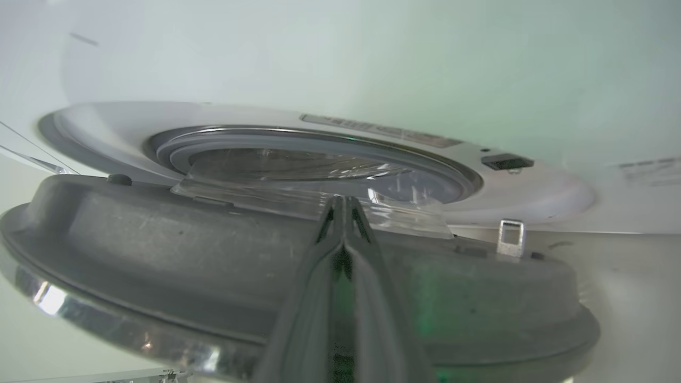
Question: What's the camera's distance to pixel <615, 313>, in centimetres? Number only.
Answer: 42.4

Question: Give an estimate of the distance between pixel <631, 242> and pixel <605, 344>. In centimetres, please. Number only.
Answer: 18.3

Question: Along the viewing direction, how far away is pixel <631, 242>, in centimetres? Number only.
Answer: 42.5

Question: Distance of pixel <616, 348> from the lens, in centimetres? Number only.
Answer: 41.4

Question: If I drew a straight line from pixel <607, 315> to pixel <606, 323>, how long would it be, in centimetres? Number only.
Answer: 1.4

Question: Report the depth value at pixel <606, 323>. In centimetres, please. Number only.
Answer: 43.0

